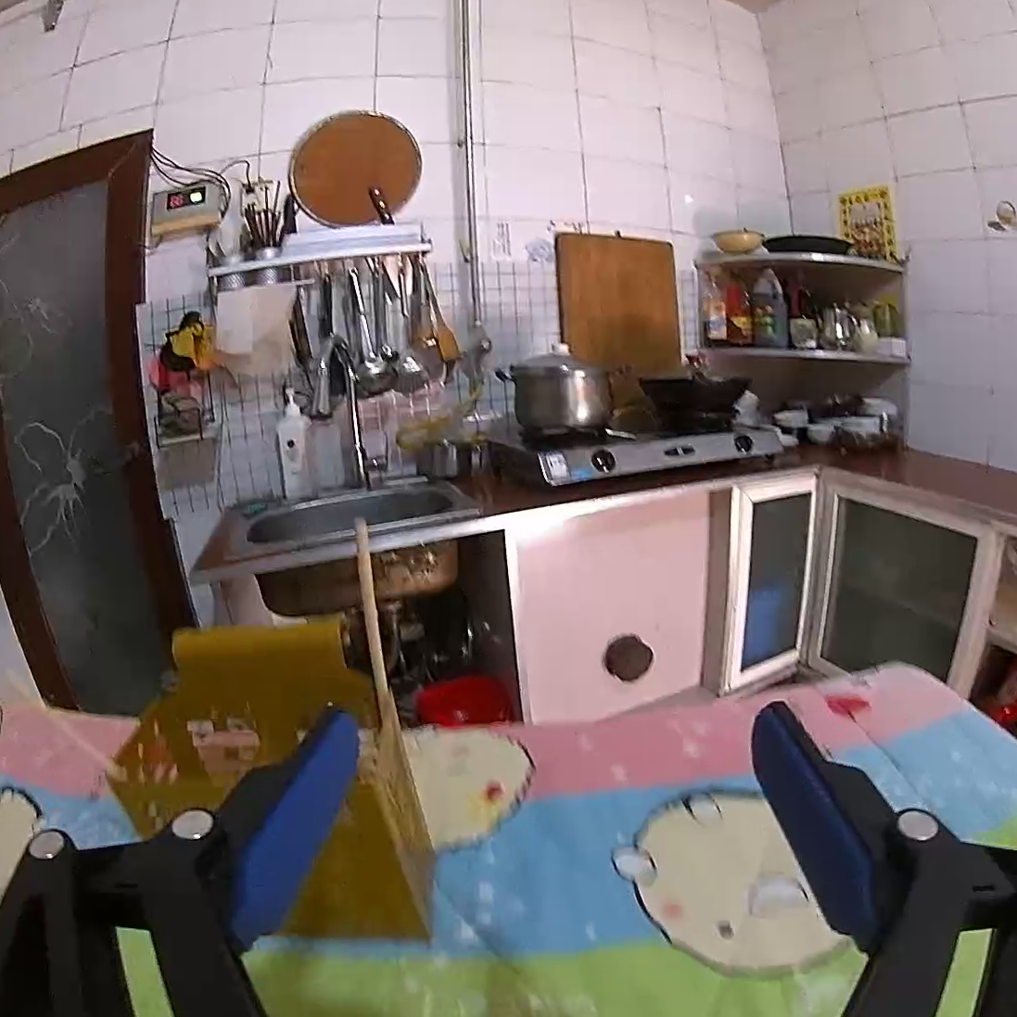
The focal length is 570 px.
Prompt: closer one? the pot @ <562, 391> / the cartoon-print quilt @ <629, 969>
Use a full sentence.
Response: Comparing the pot @ <562, 391> and the cartoon-print quilt @ <629, 969>, the smaller distance from the camera belongs to the cartoon-print quilt.

